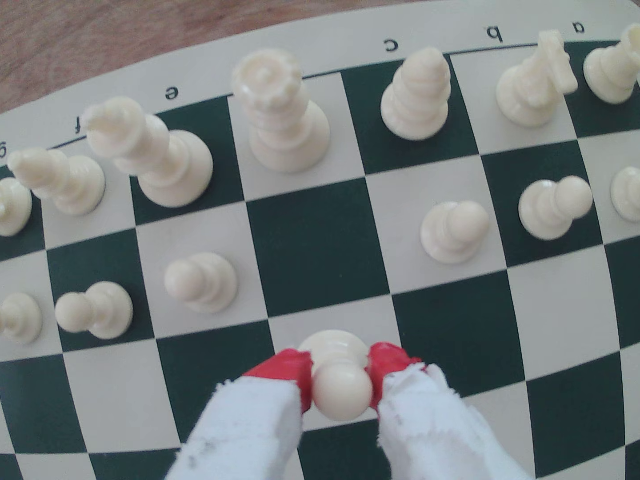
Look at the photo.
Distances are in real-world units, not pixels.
From point (114, 190) to point (188, 431) it is 0.08 metres.
As for point (272, 99) and point (632, 305), the farther away is point (632, 305).
The distance between the lens and point (188, 431) is 0.16 metres.
The range from the camera to point (188, 331) is 0.17 metres.
The distance between the lens and point (122, 227) is 0.17 metres.
